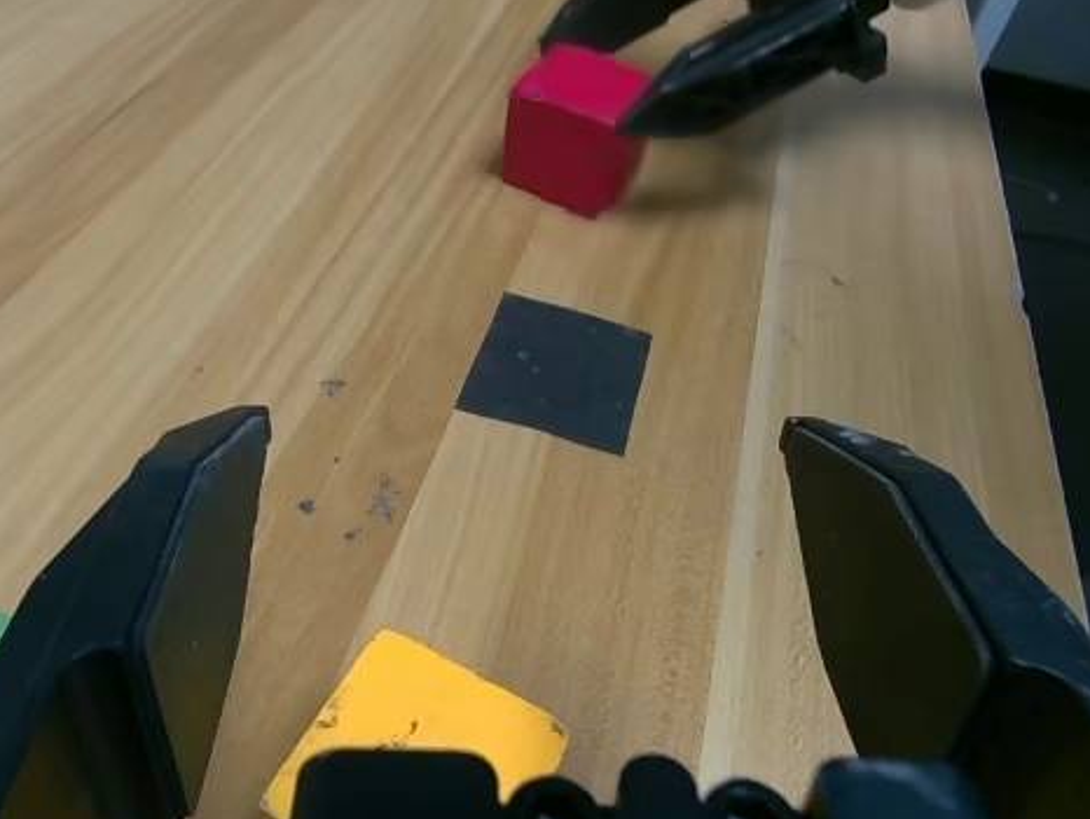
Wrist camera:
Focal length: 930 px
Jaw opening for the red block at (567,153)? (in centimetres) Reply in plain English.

A gripper closing on the red block at (567,153) needs an opening of about 4.9 centimetres.

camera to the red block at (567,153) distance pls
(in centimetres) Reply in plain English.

The camera sees the red block at (567,153) at a depth of 32.1 centimetres.

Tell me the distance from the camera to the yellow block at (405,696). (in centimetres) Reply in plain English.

The yellow block at (405,696) appears at a camera distance of 15.9 centimetres.

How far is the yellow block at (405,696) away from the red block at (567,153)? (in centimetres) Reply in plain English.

Taking depth into account, the yellow block at (405,696) and the red block at (567,153) are 21.7 centimetres apart.

